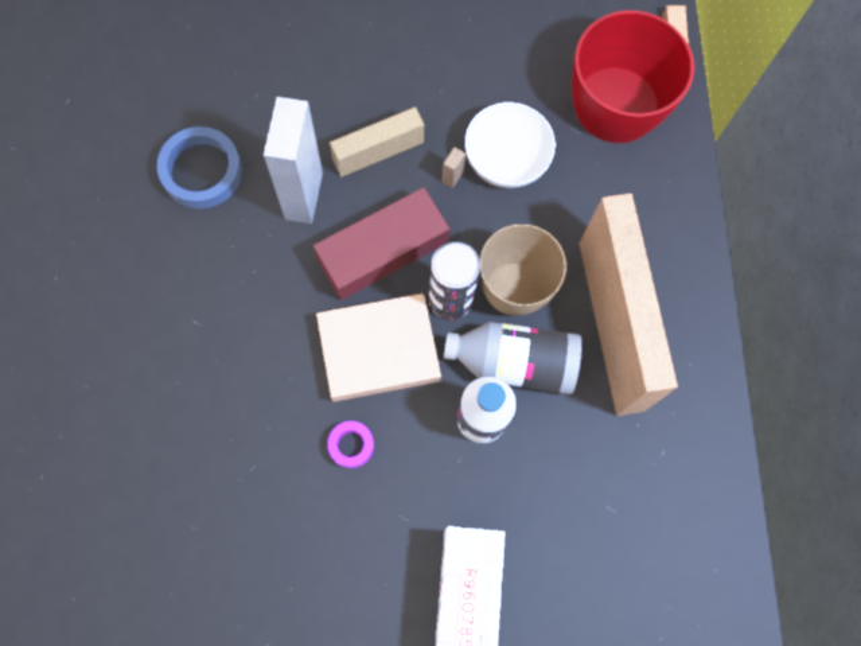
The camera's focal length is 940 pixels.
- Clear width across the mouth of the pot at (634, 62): 14 centimeters
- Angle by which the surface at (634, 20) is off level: 86°
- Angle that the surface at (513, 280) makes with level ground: 0°
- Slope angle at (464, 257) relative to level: 1°
